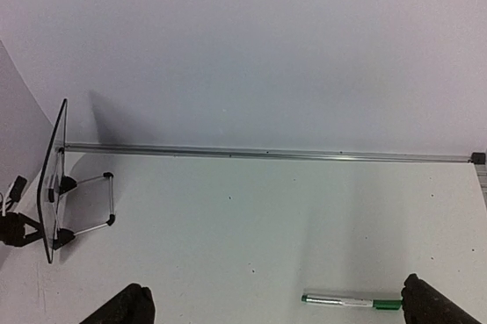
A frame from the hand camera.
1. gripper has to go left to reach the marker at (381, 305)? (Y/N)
N
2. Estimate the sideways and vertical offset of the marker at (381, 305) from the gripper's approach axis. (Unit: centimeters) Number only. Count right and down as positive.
14.4, 26.0
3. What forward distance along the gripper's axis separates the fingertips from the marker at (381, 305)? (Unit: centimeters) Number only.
16.9
